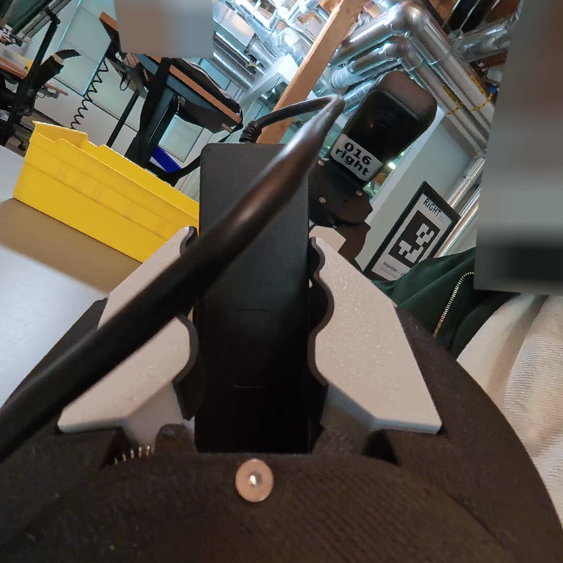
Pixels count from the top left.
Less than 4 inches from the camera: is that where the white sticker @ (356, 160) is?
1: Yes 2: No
2: No
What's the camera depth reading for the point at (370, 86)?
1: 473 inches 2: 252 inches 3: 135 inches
3: 135 inches
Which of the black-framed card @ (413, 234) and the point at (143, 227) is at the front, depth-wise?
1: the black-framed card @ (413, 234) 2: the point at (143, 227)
2: the point at (143, 227)
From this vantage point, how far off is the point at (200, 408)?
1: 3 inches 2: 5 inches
2: 5 inches
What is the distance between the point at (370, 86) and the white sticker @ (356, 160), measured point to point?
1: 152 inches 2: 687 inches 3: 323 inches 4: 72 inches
1: 152 inches
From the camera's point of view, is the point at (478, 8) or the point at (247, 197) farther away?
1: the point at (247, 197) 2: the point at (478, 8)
2: the point at (478, 8)
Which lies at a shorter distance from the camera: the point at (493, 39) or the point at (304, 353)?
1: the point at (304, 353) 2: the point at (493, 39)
1: the point at (304, 353)
